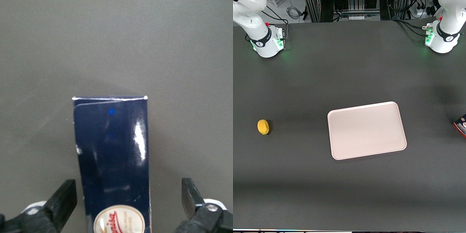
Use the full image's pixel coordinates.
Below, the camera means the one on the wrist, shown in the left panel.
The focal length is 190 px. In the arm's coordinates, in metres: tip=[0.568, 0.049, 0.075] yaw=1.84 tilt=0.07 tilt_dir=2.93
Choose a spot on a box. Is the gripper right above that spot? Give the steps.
Box: at (111, 146)
Going straight down, the gripper lands at: (127, 179)
Error right in the picture ≈ -0.008 m
Error up in the picture ≈ 0.040 m
Picture right, in the arm's axes = (cos(yaw), sin(yaw)) = (cos(1.84), sin(1.84)) = (-0.266, 0.964)
Picture up, in the arm's axes = (-sin(yaw), cos(yaw)) = (-0.964, -0.266)
Move = error right × picture right + error up × picture up = -0.008 × (-0.266, 0.964) + 0.040 × (-0.964, -0.266) = (-0.036, -0.018) m
New position = tip + move = (0.568, 0.049) + (-0.036, -0.018) = (0.532, 0.031) m
Distance to move = √((-0.036)² + (-0.018)²) = 0.040 m
Lined up (within 0.02 m)? 0.040 ≥ 0.02, so no
